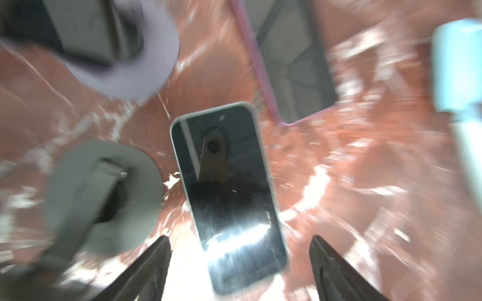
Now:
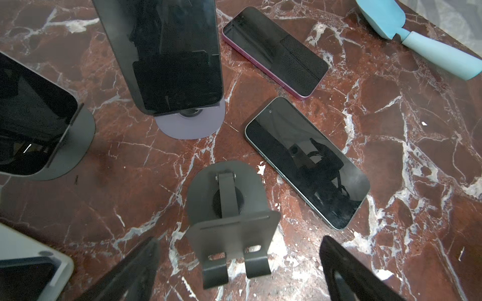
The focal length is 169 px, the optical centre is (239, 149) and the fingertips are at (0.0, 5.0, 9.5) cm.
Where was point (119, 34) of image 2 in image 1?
out of view
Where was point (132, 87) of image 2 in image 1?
out of view
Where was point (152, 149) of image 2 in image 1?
[38, 76]
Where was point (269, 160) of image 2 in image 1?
[184, 177]
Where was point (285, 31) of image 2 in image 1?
[317, 16]
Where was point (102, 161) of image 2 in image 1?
out of view
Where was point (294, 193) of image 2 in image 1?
[194, 230]
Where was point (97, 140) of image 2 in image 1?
out of view
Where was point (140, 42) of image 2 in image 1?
out of view
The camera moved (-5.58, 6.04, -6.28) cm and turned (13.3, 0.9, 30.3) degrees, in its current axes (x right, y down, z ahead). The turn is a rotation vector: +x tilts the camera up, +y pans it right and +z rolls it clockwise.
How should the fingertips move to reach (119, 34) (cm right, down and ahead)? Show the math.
In image 1: out of view, so can't triangulate
Estimated depth ≈ 10.7 cm
Right of the camera ≈ -7.6 cm
Down from the camera ≈ -6.8 cm
Offset = (right, down, depth) − fingertips = (-7.6, -6.8, 10.7) − (0.0, 5.0, 9.5) = (-7.6, -11.8, 1.2) cm
Would the fingertips close on that exact spot? no
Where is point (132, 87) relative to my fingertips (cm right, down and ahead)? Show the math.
In image 1: out of view, so can't triangulate
Estimated depth ≈ 12.5 cm
Right of the camera ≈ -7.9 cm
Down from the camera ≈ -4.3 cm
Offset = (right, down, depth) − fingertips = (-7.9, -4.3, 12.5) − (0.0, 5.0, 9.5) = (-7.9, -9.3, 3.0) cm
Would the fingertips close on that exact spot? no
